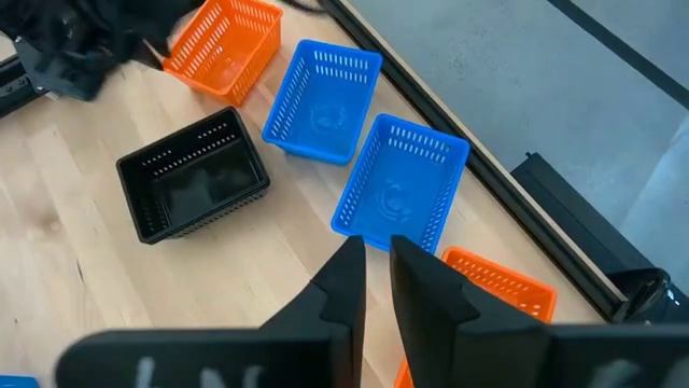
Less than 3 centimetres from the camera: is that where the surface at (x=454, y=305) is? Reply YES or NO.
NO
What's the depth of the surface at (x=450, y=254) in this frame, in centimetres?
37.3 centimetres
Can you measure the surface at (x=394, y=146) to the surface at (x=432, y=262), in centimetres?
38.0 centimetres
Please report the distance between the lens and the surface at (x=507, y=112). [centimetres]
134.5 centimetres
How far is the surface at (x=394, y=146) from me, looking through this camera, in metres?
0.453 metres
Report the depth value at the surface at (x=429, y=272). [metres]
0.078 metres
